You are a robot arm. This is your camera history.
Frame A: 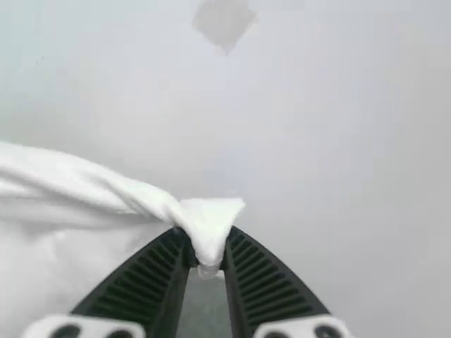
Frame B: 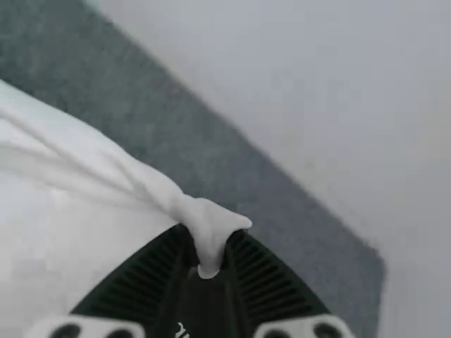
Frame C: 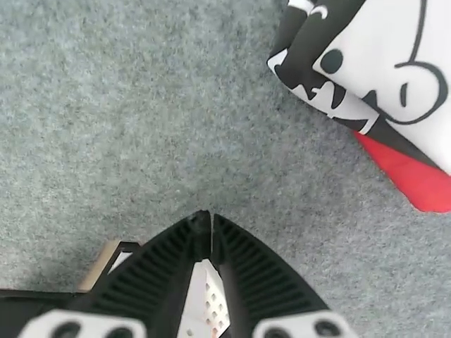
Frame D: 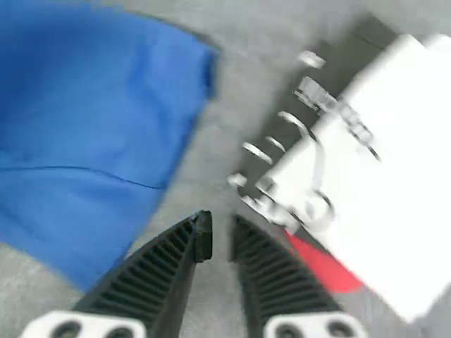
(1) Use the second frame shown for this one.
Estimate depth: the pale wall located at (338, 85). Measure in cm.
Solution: Estimated at 39.3 cm.
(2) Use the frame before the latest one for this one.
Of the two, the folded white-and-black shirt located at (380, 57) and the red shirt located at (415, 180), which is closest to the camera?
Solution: Should be the folded white-and-black shirt.
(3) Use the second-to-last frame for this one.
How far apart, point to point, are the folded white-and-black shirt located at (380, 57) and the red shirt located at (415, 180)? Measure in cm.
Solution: It comes to 8.9 cm.
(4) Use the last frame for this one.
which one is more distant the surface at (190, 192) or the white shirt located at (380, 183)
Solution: That's the surface at (190, 192).
